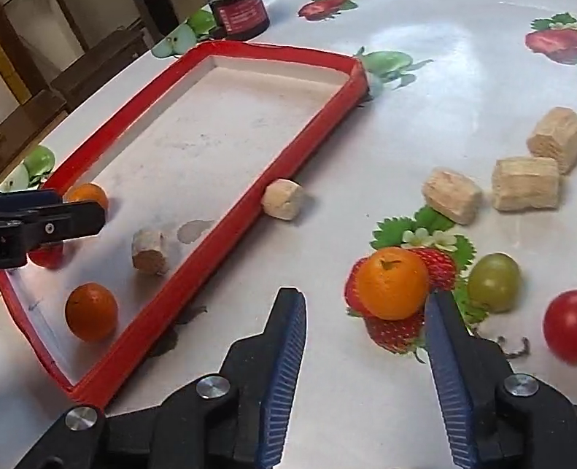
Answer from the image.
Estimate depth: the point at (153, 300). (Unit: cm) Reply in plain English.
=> Depth: 23.8 centimeters.
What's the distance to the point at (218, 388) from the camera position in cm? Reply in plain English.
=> The point at (218, 388) sits about 8.4 centimeters away.
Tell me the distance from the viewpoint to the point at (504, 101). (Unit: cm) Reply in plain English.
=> 27.8 centimeters, roughly.
